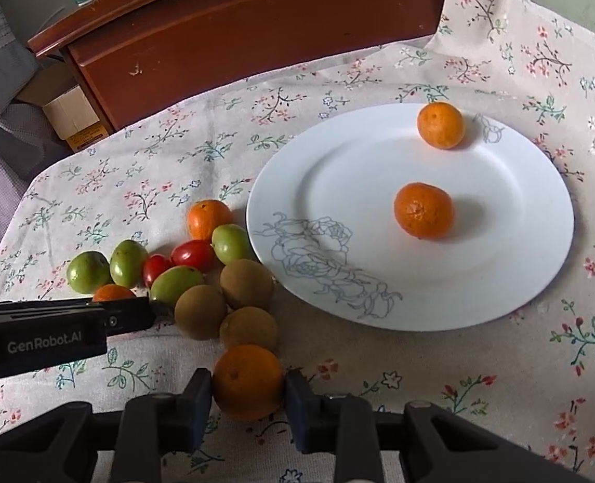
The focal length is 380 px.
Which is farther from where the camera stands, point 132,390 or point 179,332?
point 179,332

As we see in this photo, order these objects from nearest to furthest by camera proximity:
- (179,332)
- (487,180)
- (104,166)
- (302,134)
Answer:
(179,332), (487,180), (302,134), (104,166)

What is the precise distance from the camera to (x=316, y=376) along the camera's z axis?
6.77 inches

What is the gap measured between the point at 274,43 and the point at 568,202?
0.324 meters

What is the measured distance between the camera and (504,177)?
23.0 centimetres

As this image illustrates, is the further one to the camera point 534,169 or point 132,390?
point 534,169

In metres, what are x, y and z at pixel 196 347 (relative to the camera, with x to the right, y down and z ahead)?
(-0.054, 0.057, 0.198)

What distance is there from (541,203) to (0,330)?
0.269 metres

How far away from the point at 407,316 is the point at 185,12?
358 mm

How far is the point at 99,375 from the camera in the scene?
197 mm

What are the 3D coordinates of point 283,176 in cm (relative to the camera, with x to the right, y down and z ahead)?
(-0.9, -4.5, 26.7)

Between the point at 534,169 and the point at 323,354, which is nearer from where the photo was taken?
the point at 323,354

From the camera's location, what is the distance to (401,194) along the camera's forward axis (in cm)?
20.5

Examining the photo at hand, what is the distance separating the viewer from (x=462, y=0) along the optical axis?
0.310 metres

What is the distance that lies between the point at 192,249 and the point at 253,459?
0.431 feet

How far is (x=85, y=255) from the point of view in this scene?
0.785 ft

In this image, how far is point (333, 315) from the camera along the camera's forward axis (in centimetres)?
19.4

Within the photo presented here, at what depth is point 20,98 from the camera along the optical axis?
1.595ft

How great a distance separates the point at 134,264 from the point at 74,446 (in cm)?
18.4

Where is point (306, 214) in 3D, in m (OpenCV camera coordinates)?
(0.006, -0.017, 0.244)

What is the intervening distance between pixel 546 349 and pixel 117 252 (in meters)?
0.256

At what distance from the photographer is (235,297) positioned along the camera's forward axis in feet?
0.646

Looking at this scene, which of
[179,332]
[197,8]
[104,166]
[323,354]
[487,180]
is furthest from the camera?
[104,166]
